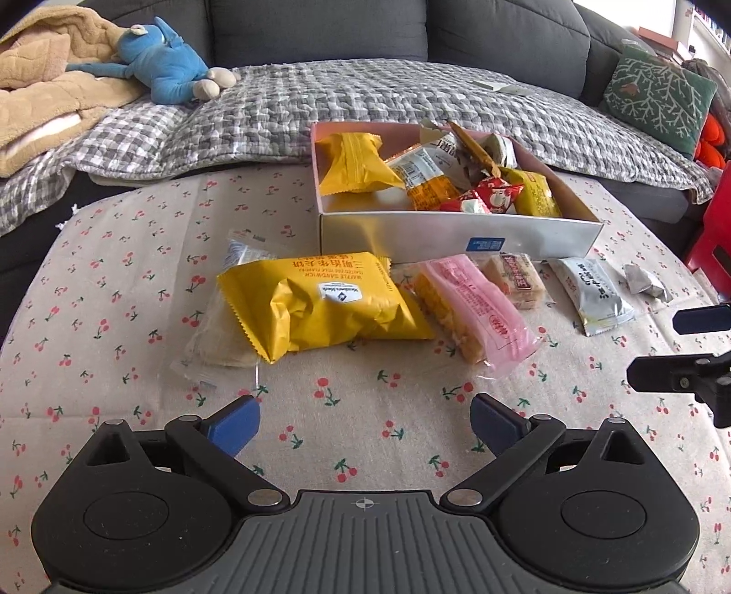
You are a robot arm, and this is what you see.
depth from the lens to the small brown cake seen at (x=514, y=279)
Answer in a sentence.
I'd say 21.8cm.

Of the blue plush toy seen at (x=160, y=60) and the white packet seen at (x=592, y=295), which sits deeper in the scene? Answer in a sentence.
I think the blue plush toy.

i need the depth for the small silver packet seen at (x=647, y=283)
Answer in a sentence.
I'd estimate 24.3cm.

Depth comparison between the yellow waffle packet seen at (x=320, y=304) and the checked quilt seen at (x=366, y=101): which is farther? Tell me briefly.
The checked quilt, by depth.

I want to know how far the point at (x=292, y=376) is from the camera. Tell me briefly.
19.2cm, roughly.

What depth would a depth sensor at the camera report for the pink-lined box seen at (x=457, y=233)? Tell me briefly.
Close to 23.4cm.

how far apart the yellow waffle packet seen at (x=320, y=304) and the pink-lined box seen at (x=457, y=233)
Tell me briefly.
Somewhere around 12.0cm.

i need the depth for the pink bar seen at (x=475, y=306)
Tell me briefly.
About 19.0cm.

